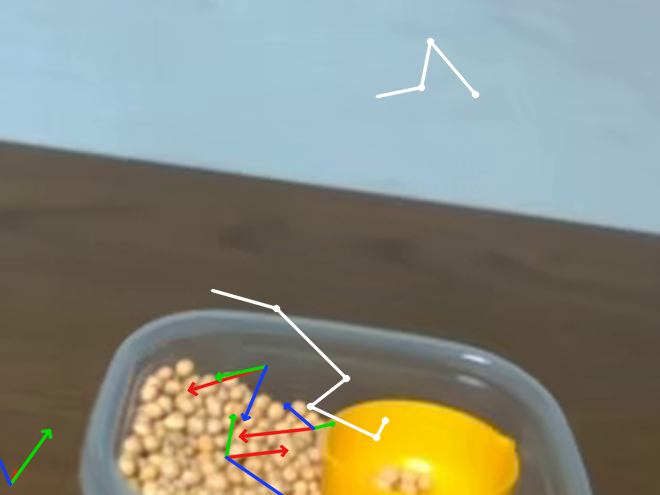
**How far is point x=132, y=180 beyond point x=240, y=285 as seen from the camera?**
About 8.7 cm.

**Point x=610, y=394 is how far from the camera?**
It's about 47.6 cm away.

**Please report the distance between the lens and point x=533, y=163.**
Depth: 63.3 cm.

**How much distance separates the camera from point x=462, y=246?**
It's roughly 59.6 cm from the lens.

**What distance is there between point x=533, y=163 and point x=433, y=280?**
About 13.7 cm.

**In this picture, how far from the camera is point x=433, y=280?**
That's 54.8 cm.

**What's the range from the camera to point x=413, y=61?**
The depth is 59.8 cm.

